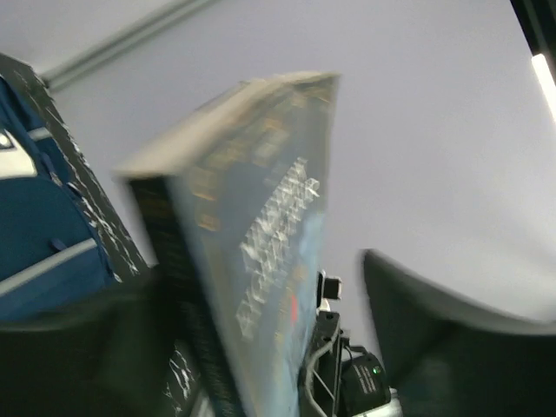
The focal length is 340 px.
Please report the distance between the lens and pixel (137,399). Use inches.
~3.9 inches.
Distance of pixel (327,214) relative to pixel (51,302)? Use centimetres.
~55.7 centimetres.
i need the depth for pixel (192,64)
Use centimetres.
~72.9 centimetres.
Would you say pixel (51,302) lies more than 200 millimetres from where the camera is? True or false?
True.
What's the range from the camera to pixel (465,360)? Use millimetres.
~71 millimetres.
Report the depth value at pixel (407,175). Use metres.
~0.754 metres.
